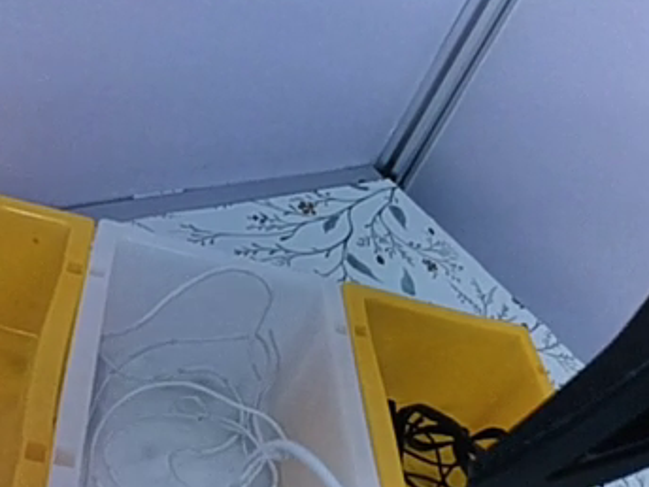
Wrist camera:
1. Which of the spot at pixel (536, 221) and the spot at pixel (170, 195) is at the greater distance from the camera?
The spot at pixel (536, 221) is the more distant one.
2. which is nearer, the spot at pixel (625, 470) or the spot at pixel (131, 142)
Pretty sure it's the spot at pixel (625, 470).
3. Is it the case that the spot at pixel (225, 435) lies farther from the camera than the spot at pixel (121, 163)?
Nope
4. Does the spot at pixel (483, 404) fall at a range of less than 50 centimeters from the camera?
Yep
